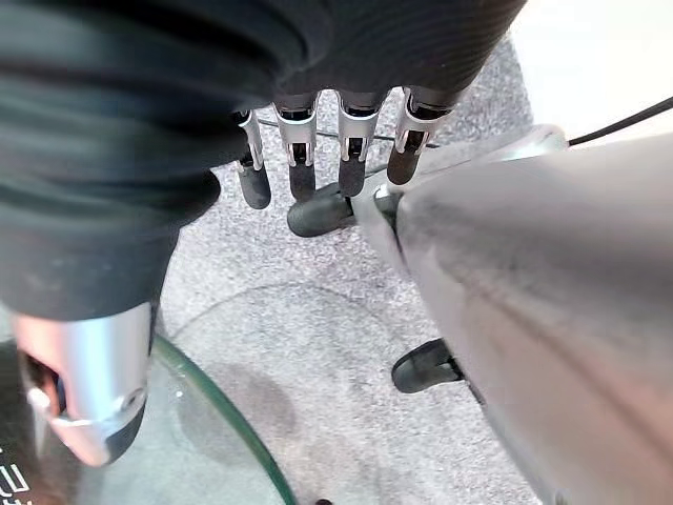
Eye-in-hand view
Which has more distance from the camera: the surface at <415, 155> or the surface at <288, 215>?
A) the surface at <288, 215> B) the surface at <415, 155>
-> A) the surface at <288, 215>
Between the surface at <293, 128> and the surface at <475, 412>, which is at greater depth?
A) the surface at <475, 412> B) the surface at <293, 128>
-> A) the surface at <475, 412>
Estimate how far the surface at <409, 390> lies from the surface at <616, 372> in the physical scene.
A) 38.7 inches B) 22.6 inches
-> B) 22.6 inches
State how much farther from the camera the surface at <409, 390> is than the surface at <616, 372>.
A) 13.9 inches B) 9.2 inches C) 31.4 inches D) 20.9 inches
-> D) 20.9 inches
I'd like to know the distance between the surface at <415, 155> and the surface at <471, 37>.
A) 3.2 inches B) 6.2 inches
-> A) 3.2 inches
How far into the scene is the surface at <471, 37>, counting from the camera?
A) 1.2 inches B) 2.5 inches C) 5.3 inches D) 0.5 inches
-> B) 2.5 inches
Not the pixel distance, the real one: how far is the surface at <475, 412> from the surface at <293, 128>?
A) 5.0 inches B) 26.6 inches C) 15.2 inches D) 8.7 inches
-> B) 26.6 inches
